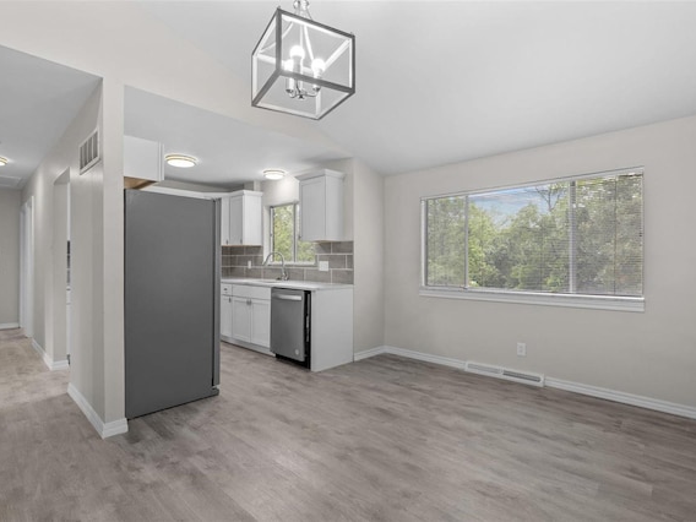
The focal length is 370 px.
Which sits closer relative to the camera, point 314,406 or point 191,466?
point 191,466

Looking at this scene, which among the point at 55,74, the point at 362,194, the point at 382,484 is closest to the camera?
the point at 382,484

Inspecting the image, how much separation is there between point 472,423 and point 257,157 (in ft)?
11.6

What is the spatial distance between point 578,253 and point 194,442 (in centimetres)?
346

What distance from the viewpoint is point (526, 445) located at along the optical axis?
7.83 ft

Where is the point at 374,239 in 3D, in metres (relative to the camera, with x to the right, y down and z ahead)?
(0.33, -0.27, 4.69)

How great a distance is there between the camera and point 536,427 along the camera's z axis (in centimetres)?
265

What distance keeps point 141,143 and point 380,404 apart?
9.39ft

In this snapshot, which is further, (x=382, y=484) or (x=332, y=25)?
(x=332, y=25)

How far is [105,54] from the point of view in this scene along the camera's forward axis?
2474 mm

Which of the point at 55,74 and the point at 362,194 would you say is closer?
the point at 55,74

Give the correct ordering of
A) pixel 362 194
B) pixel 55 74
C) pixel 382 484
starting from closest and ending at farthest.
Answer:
pixel 382 484 → pixel 55 74 → pixel 362 194

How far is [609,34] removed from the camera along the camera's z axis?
2319mm

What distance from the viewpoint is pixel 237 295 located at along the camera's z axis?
496 centimetres

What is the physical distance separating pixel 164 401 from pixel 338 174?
9.73ft

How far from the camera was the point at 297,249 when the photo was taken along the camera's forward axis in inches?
215

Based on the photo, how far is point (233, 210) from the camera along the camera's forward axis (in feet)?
18.8

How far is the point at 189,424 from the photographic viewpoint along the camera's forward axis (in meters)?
2.65

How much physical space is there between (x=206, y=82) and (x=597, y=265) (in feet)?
12.1

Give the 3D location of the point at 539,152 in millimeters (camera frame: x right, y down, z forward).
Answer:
(1822, -1032, 3540)

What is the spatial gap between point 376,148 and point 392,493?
132 inches

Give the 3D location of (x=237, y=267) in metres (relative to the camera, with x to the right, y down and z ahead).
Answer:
(-1.95, 0.12, 6.40)

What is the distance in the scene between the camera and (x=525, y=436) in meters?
2.50
